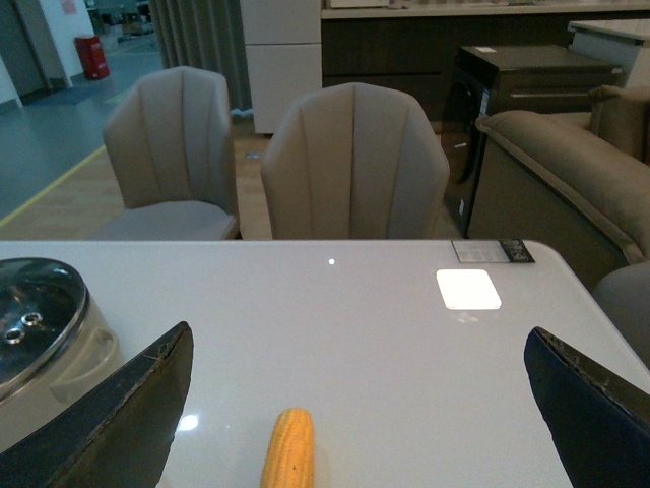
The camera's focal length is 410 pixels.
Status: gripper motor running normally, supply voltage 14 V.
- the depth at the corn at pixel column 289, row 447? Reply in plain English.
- The camera is separated from the corn at pixel column 289, row 447 by 37.4cm.
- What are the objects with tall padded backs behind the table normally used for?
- Sitting on
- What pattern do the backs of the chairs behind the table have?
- Vertical seams or panels
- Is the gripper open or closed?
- Open
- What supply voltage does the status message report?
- 14 V
